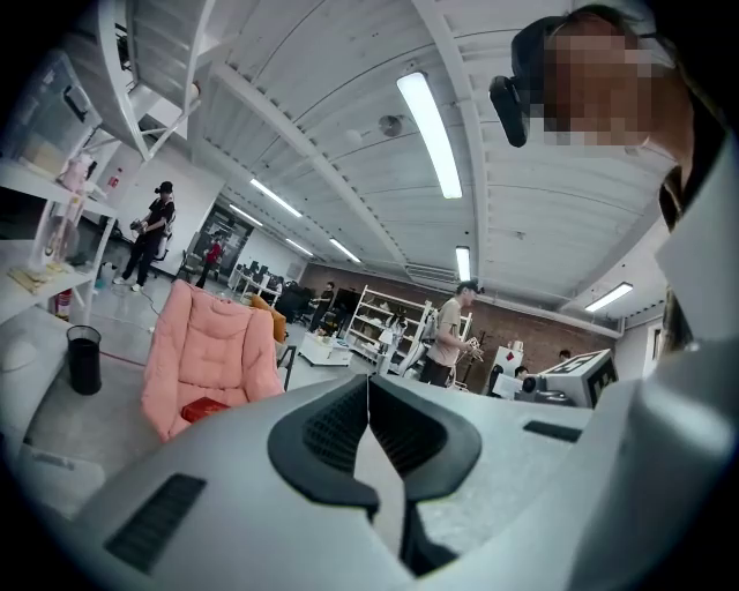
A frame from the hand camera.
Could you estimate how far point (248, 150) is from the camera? 2.22 m
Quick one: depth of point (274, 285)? 4.35 m
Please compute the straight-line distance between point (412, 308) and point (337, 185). 3.41 m
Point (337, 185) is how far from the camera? 2.40 m
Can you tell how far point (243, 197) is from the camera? 4.08 m
